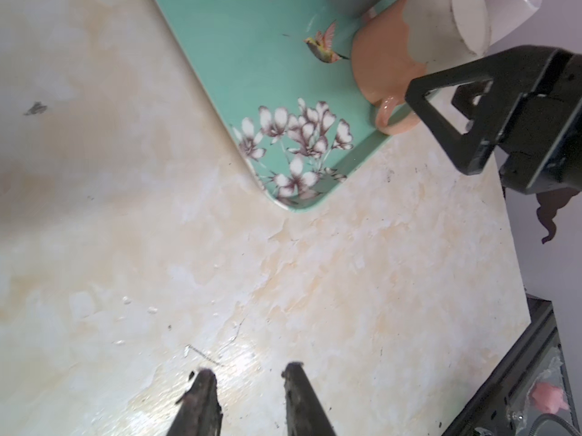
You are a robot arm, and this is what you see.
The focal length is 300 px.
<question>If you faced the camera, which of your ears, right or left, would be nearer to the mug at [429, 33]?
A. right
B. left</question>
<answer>B.</answer>
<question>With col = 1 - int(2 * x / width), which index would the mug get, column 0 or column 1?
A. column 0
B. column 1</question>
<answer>A.</answer>
